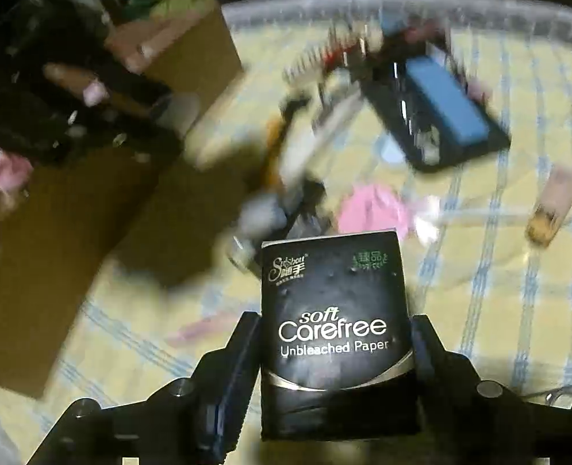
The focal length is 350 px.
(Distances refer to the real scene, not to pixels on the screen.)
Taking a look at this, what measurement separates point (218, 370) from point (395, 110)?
21.9cm

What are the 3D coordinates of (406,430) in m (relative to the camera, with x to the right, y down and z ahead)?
(0.031, 0.055, 0.082)

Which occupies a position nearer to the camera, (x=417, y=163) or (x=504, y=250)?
(x=504, y=250)

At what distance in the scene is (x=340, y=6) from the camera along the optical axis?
0.399 meters

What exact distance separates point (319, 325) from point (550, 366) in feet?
0.397

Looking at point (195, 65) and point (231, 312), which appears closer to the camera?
point (231, 312)

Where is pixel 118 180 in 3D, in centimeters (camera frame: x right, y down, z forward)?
(-12.8, -3.8, 24.5)

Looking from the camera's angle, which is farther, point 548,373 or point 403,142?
point 403,142

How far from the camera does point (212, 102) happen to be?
31.6cm

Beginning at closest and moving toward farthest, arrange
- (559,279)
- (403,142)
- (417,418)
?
(417,418) < (559,279) < (403,142)

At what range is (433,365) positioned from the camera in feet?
0.262

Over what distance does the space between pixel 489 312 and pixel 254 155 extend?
0.197 meters

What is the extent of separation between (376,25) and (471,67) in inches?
5.51

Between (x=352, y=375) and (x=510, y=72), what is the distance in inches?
11.40

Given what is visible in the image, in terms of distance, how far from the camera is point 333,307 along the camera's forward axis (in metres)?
0.104

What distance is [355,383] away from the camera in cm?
9.1

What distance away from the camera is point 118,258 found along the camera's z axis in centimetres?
24.7

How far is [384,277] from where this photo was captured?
10.6cm

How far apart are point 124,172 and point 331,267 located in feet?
0.663

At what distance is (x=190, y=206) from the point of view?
25.5cm

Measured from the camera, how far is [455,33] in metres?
0.295

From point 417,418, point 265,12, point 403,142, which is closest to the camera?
point 417,418

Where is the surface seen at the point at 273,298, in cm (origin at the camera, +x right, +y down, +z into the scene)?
(-0.4, 2.1, 11.1)
